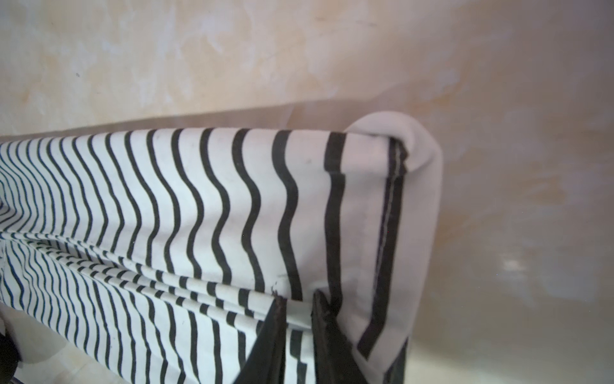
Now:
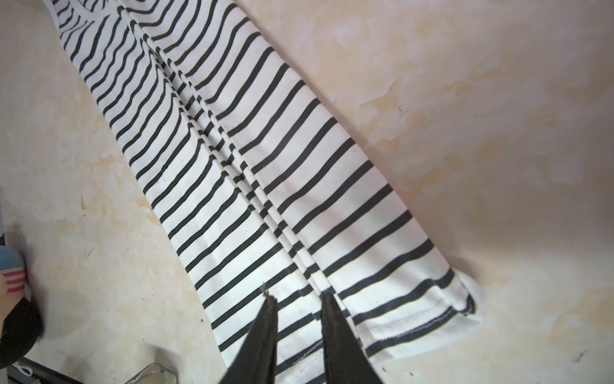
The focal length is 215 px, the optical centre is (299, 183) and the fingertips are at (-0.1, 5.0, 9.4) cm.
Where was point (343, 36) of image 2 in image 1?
[216, 34]
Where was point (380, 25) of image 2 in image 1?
[261, 13]
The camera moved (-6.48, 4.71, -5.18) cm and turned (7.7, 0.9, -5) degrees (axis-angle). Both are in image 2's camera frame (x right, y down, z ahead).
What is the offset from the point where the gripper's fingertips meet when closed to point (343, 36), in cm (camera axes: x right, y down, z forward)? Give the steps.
Same point in image 1: (216, 34)
Lens distortion: small
Corrected for the turn = (216, 34) rotated by (-7.7, -0.9, 5) degrees = (230, 67)
Shift in x = 230 - 343 = -113 px
Pixels from centre = 230 - 299 = -69 px
Depth = (focal length × move right - pixels from centre × move ahead) / shift = (215 × (-6.48) - (-69) × (-5.18)) / (-113) = (-1393.2 - 357.42) / (-113) = -1750.62 / (-113) = 15.5 cm
Right of the camera ≈ 3.2 cm
Down from the camera ≈ -9.9 cm
From the fingertips = (right, down, depth) - fingertips = (3.2, -9.9, 15.5) - (-0.1, 5.0, 9.4) = (3.3, -14.9, 6.1) cm
Between the fingers? no
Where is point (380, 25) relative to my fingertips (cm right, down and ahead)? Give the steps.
Same point in image 1: (261, 13)
Lens distortion: small
Corrected for the turn = (261, 13) rotated by (-7.7, -0.9, 5) degrees = (274, 53)
Shift in x = 274 - 380 = -106 px
Pixels from centre = 274 - 299 = -25 px
Depth = (focal length × move right - pixels from centre × move ahead) / shift = (215 × (-6.48) - (-25) × (-5.18)) / (-106) = (-1393.2 - 129.5) / (-106) = -1522.7 / (-106) = 14.4 cm
Right of the camera ≈ 5.4 cm
Down from the camera ≈ -9.9 cm
From the fingertips = (right, down, depth) - fingertips = (5.4, -9.9, 14.4) - (-0.1, 5.0, 9.4) = (5.5, -14.9, 5.0) cm
Between the fingers? no
